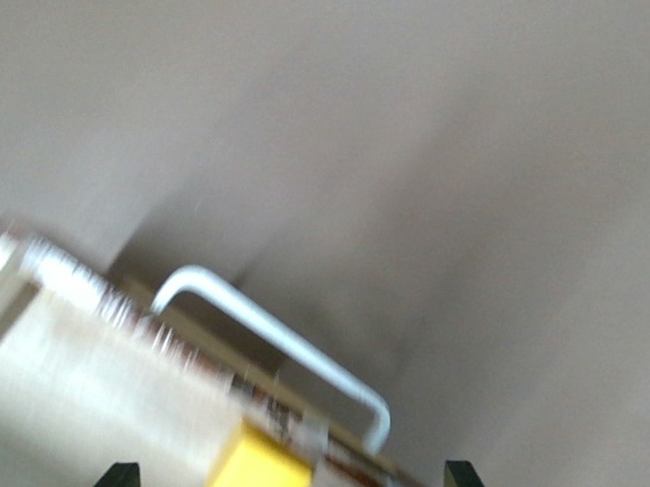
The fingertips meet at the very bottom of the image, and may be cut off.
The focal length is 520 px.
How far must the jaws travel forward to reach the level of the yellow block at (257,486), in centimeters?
12 centimeters
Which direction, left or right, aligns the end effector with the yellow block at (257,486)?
left
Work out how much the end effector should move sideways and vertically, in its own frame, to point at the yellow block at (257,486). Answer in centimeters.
3 centimeters to the left, 7 centimeters down
